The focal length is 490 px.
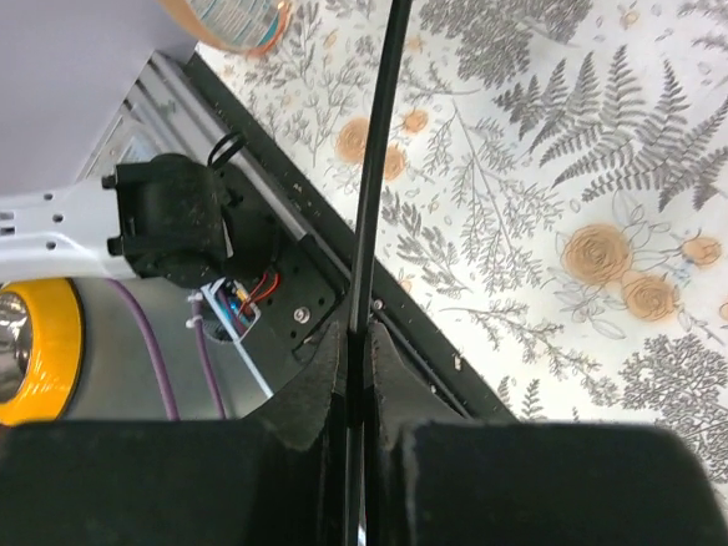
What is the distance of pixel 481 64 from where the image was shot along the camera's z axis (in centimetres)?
37.2

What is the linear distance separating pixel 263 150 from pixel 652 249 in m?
0.349

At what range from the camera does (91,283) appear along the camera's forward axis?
0.598 m

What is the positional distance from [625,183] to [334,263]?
0.749 feet

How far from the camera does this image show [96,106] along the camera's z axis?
0.592 m

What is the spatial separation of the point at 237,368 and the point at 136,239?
182 millimetres

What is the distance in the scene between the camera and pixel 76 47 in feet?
1.746

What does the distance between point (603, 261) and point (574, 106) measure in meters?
0.109

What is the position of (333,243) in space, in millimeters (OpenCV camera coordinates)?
(-27, -26, 429)

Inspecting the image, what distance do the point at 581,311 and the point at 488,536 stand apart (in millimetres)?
320

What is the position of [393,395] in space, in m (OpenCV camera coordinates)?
(0.005, 0.022, 0.089)

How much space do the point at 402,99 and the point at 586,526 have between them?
407 millimetres

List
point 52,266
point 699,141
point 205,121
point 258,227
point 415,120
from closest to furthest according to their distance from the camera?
point 699,141, point 52,266, point 415,120, point 258,227, point 205,121

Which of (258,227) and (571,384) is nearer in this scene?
(571,384)

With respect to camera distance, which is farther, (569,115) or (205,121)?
(205,121)

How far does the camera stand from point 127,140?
58.9 centimetres

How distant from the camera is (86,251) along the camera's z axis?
12.50 inches

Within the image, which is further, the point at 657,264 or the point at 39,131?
the point at 39,131

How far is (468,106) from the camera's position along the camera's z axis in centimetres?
37.3

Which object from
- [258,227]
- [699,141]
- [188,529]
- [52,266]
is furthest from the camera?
[258,227]

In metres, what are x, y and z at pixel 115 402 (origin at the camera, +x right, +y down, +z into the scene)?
(-0.283, 0.147, 0.550)

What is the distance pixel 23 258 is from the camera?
312 millimetres

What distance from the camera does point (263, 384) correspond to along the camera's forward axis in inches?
17.40
